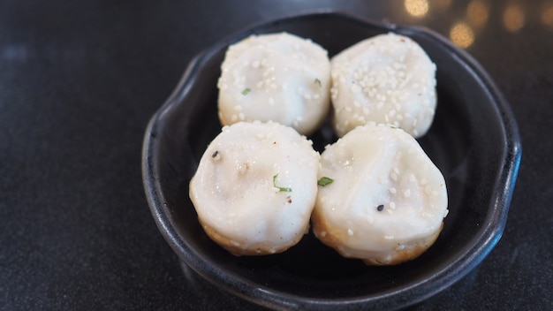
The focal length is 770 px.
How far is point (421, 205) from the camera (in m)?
0.286
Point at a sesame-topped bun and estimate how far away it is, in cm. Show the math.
Location: (379, 197)
Edges: (363, 126), (393, 262)
Apparent span = √((393 − 363)² + (262 − 126)²) = 139 px
Actual span ≈ 5.2 cm
Depth = focal length × actual span ÷ apparent span = 770 × 5.2 ÷ 139 = 28.8 cm
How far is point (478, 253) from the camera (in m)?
0.272
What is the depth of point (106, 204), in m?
0.348
